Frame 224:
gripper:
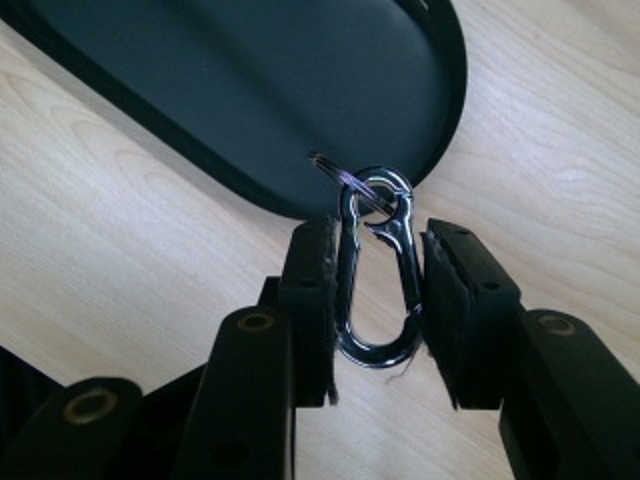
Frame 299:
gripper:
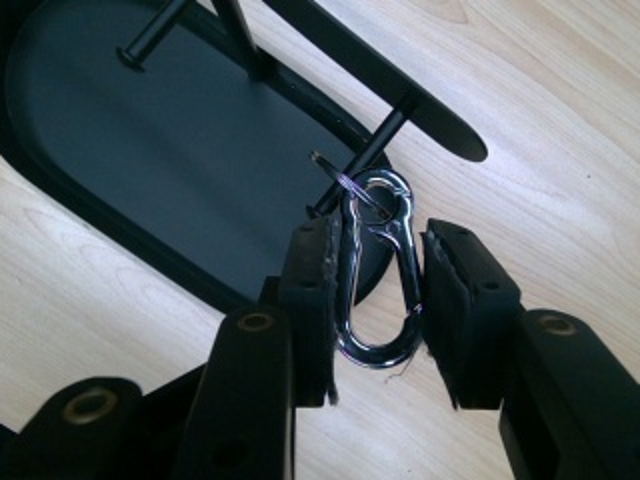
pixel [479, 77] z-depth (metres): 0.31
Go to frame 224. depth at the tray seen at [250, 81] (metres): 0.26
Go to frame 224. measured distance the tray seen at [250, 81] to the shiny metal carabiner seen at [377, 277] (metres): 0.14
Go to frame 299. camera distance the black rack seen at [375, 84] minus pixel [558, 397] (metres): 0.07
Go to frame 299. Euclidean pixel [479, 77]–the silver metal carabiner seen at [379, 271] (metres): 0.16
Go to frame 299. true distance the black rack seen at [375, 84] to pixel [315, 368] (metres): 0.08
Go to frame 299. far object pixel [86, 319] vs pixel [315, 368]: pixel [86, 319]
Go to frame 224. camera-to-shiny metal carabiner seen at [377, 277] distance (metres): 0.27
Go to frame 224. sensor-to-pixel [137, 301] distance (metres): 0.27
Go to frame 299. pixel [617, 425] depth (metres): 0.05
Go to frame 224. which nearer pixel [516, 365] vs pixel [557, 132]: pixel [516, 365]
